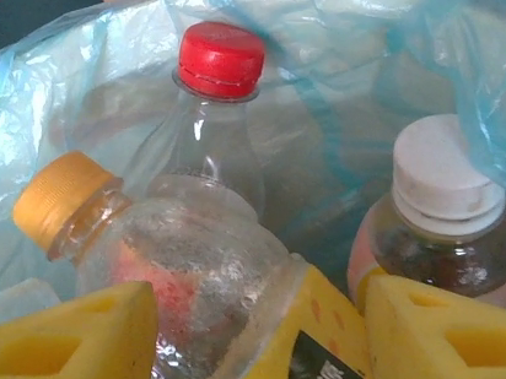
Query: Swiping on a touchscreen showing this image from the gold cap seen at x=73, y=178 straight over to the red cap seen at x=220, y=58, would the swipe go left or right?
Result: right
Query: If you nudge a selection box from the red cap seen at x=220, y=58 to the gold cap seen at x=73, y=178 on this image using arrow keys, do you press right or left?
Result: left
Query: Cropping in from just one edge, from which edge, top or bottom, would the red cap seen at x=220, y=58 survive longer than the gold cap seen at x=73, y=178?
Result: bottom
